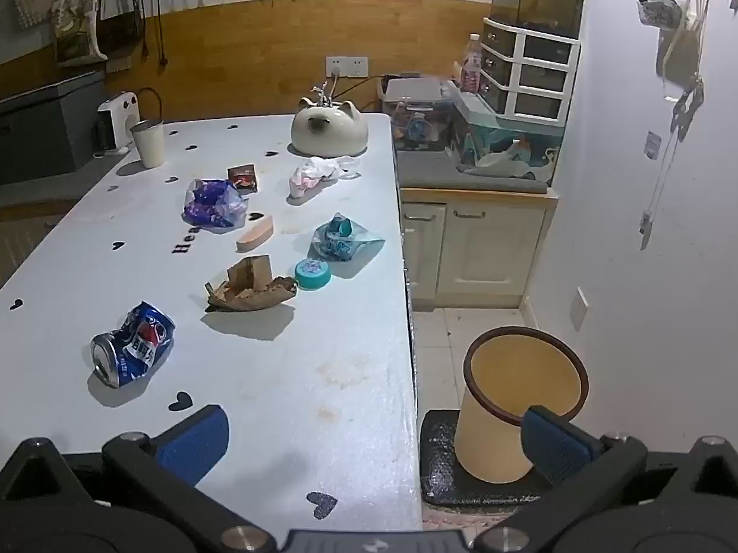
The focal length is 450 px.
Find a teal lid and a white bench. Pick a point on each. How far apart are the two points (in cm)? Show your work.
Teal lid: at (312, 272), depth ≈ 59.2 cm
White bench: at (317, 384), depth ≈ 46.9 cm
Gap across the image ≈ 13.0 cm
Depth gap = 59.2 - 46.9 = 12.3 cm
Total distance = sqrt(gap across the image^2 + depth gap^2) = sqrt(13.0^2 + 12.3^2) = 17.9 cm
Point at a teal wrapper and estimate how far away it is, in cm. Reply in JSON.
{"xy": [343, 239], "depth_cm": 59.7}
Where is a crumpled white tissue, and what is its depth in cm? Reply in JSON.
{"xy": [317, 174], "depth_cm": 78.4}
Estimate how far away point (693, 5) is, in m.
0.526
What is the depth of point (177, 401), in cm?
44.2
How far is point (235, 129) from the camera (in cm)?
109.4
